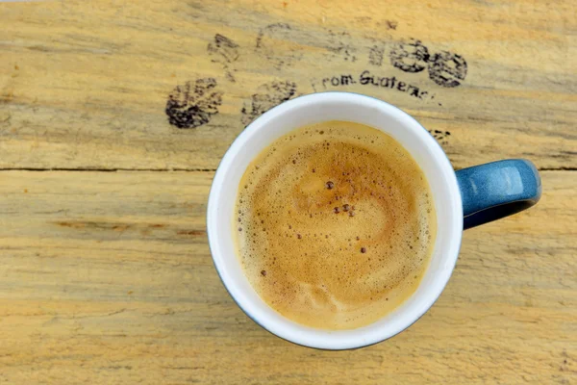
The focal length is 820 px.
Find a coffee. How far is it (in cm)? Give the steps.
Location: (334, 225)
Edges: (330, 327), (339, 121)
Apparent size = √((339 - 330)² + (327 - 121)²) = 206 px
Actual size ≈ 7.8 cm
Depth = focal length · actual size / apparent size = 820 · 7.8 / 206 = 31.0 cm
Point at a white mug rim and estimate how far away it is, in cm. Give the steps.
Location: (334, 338)
Edges: (213, 186), (457, 257)
Apparent size = √((457 - 213)² + (257 - 186)²) = 254 px
Actual size ≈ 8.8 cm
Depth = focal length · actual size / apparent size = 820 · 8.8 / 254 = 28.4 cm
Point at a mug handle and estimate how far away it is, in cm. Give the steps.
Location: (497, 190)
Edges: (463, 202), (539, 175)
Apparent size = √((539 - 463)² + (202 - 175)²) = 81 px
Actual size ≈ 2.8 cm
Depth = focal length · actual size / apparent size = 820 · 2.8 / 81 = 28.3 cm
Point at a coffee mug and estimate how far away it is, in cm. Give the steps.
Location: (440, 176)
Edges: (207, 228), (539, 185)
Apparent size = √((539 - 207)² + (228 - 185)²) = 335 px
Actual size ≈ 11.7 cm
Depth = focal length · actual size / apparent size = 820 · 11.7 / 335 = 28.6 cm
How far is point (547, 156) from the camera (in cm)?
33.4
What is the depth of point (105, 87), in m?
0.337
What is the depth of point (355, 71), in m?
0.334
